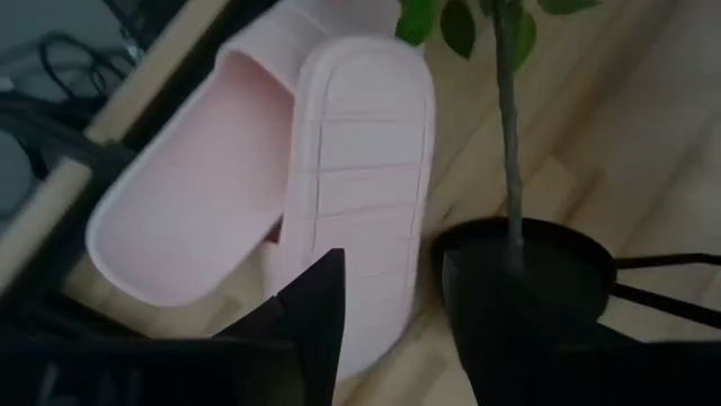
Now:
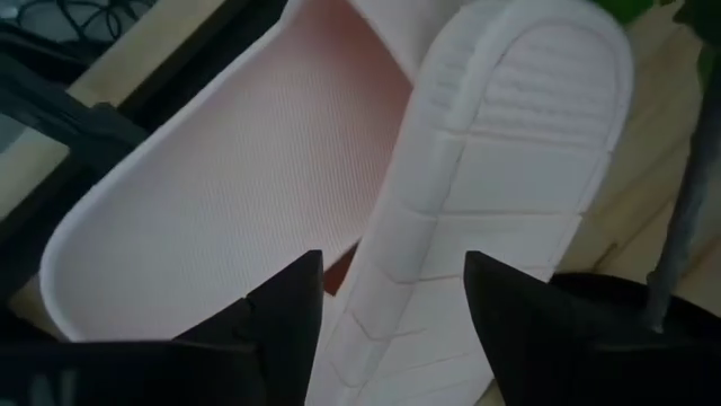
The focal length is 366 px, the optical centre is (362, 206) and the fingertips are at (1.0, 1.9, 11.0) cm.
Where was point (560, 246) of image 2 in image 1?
[420, 187]
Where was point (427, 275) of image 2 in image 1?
[325, 212]
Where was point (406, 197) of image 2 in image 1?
[297, 164]
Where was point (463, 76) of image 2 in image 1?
[310, 88]
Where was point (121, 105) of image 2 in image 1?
[122, 139]
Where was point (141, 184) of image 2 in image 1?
[144, 183]
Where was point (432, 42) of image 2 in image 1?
[298, 72]
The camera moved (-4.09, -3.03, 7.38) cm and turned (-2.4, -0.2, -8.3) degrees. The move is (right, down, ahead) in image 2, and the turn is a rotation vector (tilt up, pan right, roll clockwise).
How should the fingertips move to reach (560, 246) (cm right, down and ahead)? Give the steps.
Same point in image 1: (420, 187)
Lens distortion: small
Without the rotation = (420, 187) rotated by (2.4, 0.2, 8.3) degrees = (425, 180)
Shift in x = 425 − 560 = -135 px
Pixels from centre = 425 − 362 = 63 px
Depth = (focal length × move right − pixels from centre × move ahead) ÷ shift = (366 × (-4.09) − 63 × 7.38) ÷ (-135) = (-1496.94 − 464.94) ÷ (-135) = -1961.88 ÷ (-135) = 14.5 cm
Right of the camera = (x − centre x) × depth ÷ focal length = (560 − 362) × 14.5 ÷ 366 = 7.8 cm
Down from the camera = (y − centre y) × depth ÷ focal length = (246 − 206) × 14.5 ÷ 366 = 1.6 cm
Offset = (right, down, depth) − fingertips = (7.8, 1.6, 14.5) − (1.0, 1.9, 11.0) = (6.8, -0.3, 3.5) cm
If I closed now, would that point be between the fingertips? no
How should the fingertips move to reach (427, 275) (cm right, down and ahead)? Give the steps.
Same point in image 1: (325, 212)
Lens distortion: small
Without the rotation = (325, 212) rotated by (2.4, 0.2, 8.3) degrees = (327, 191)
Shift in x = 327 − 427 = -100 px
Pixels from centre = 327 − 362 = -35 px
Depth = (focal length × move right − pixels from centre × move ahead) ÷ shift = (366 × (-4.09) − (-35) × 7.38) ÷ (-100) = (-1496.94 − (-258.3)) ÷ (-100) = -1238.64 ÷ (-100) = 12.4 cm
Right of the camera = (x − centre x) × depth ÷ focal length = (427 − 362) × 12.4 ÷ 366 = 2.2 cm
Down from the camera = (y − centre y) × depth ÷ focal length = (275 − 206) × 12.4 ÷ 366 = 2.3 cm
Offset = (right, down, depth) − fingertips = (2.2, 2.3, 12.4) − (1.0, 1.9, 11.0) = (1.2, 0.4, 1.4) cm
If I closed now, would that point be between the fingertips? maybe
